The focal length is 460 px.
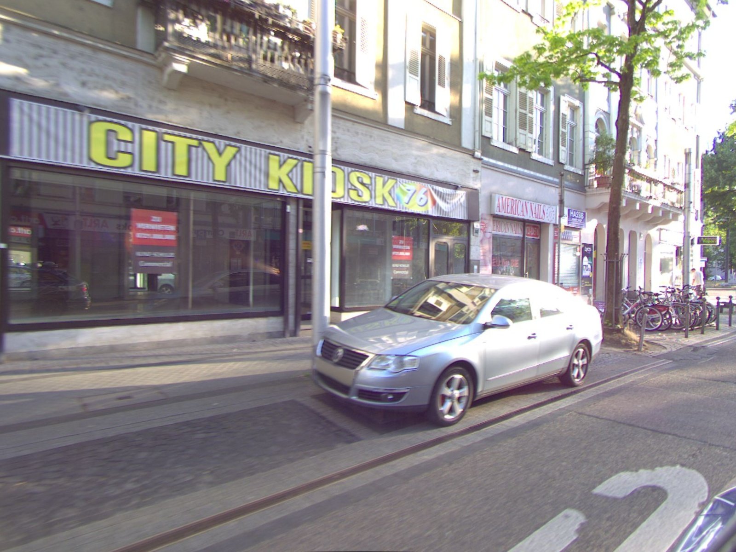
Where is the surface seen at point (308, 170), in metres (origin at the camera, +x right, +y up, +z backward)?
(-1.17, 2.00, -8.92)

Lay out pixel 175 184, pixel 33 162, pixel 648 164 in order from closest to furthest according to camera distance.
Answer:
pixel 33 162 → pixel 175 184 → pixel 648 164

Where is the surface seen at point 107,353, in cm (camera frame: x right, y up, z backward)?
(-388, -112, -677)

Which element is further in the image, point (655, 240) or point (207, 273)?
point (655, 240)

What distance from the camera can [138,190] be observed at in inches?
329

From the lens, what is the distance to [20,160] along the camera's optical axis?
6.09 meters

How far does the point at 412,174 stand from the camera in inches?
427

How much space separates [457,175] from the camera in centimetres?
1225

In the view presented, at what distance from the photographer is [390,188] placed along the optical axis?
34.0ft

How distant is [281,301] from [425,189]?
4696 mm

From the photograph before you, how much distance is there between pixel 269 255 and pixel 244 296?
233 inches

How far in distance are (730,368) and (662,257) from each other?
61.2ft

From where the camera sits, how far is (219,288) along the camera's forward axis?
45.6 ft

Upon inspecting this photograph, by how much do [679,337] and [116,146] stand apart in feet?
39.7

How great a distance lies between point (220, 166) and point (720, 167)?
2291 inches

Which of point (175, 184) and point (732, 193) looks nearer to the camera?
point (175, 184)

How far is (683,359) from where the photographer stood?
8.48 meters

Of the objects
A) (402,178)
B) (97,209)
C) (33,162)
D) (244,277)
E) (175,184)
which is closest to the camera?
(33,162)

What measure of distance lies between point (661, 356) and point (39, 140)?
420 inches

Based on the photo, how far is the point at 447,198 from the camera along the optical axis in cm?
1178

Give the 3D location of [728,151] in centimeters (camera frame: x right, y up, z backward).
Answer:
(3788, 1259, -4832)

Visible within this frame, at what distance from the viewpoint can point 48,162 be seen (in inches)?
244

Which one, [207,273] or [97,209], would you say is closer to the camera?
[97,209]
